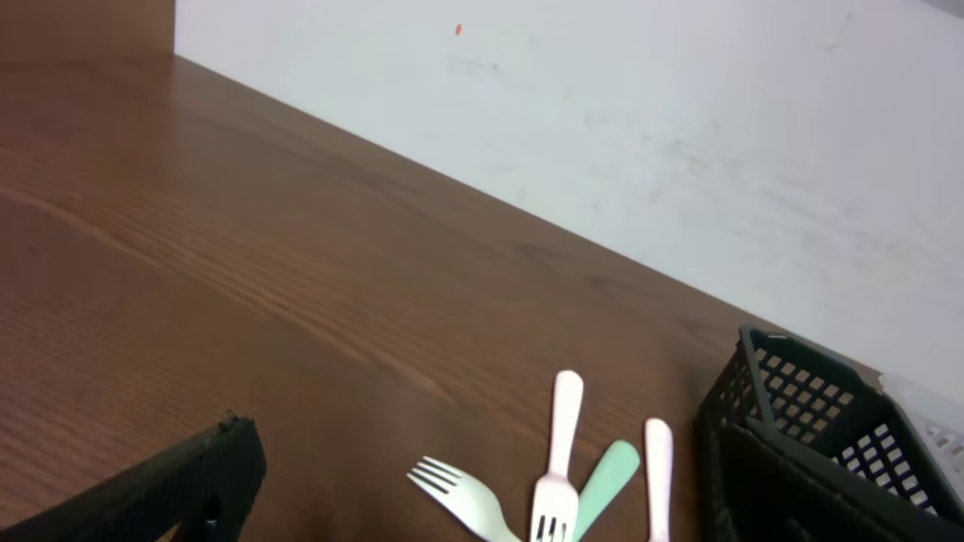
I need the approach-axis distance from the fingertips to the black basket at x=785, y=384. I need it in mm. Looks like 229 mm.
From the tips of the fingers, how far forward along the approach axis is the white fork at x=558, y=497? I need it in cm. Close to 13.8 cm.
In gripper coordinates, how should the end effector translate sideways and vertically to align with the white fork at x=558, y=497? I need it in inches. The alignment correction needed for the white fork at x=558, y=497 in the tool frame is 1.8 in right and 7.3 in down.
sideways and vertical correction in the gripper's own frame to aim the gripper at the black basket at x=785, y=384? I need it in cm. The gripper should go 23.2 cm right and 17.2 cm down.
